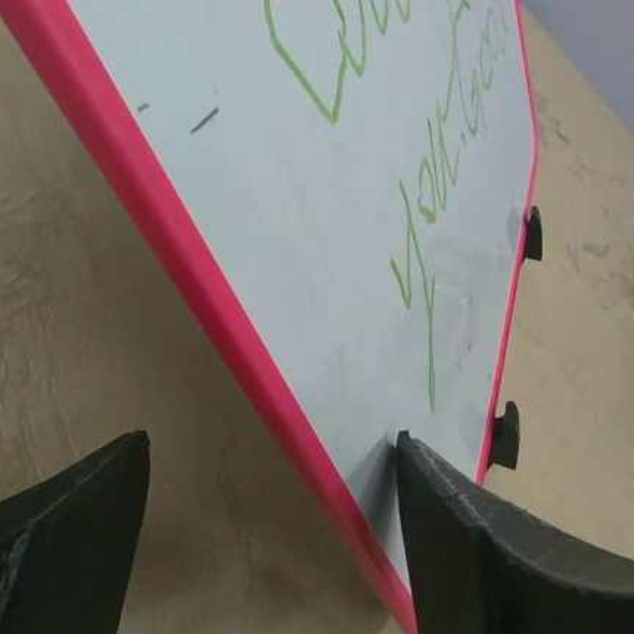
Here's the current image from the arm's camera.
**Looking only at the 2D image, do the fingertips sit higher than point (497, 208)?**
no

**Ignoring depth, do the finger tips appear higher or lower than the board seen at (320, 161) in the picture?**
lower

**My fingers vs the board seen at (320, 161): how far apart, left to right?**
1.2 centimeters to the right

